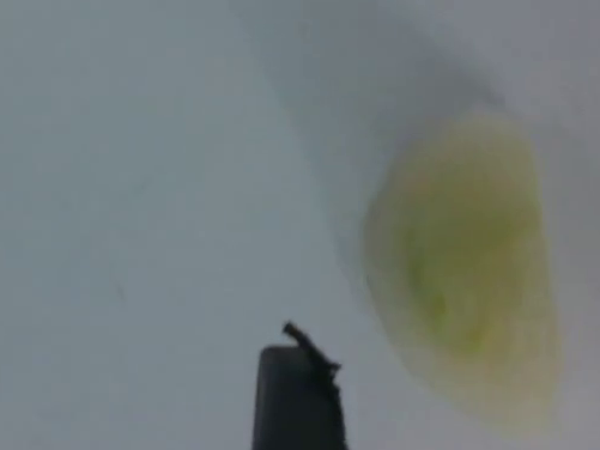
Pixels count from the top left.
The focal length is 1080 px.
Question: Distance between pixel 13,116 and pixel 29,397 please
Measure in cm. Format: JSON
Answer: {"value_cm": 5.3}

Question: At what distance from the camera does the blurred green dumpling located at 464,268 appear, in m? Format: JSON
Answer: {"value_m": 0.223}

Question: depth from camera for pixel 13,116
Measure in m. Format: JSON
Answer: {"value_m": 0.201}

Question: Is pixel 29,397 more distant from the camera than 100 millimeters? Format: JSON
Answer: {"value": true}

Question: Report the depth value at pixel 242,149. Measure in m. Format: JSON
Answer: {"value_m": 0.214}

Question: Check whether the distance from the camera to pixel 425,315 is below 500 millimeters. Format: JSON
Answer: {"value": true}

